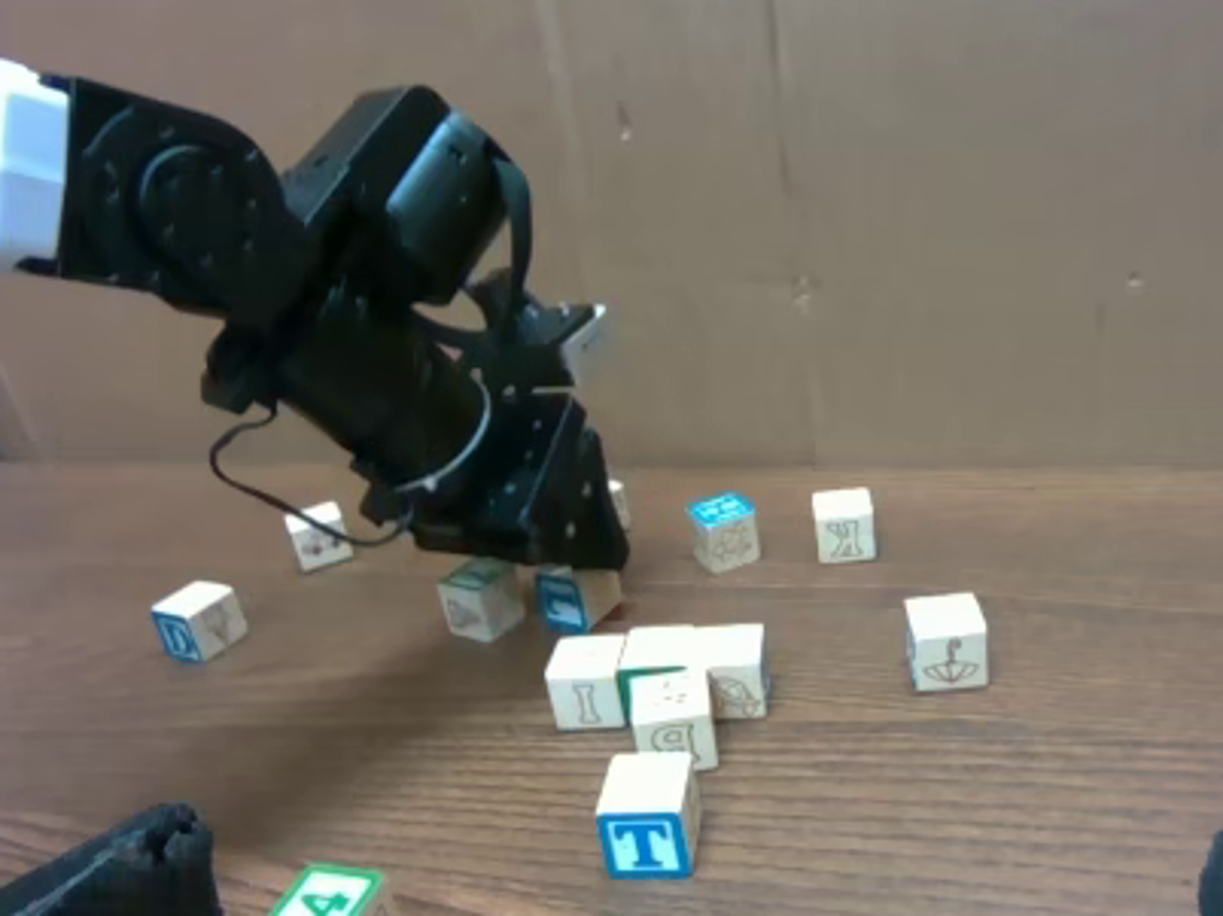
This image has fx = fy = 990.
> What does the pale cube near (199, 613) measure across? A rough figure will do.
4 cm
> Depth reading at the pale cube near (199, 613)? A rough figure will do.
Its depth is about 51 cm.
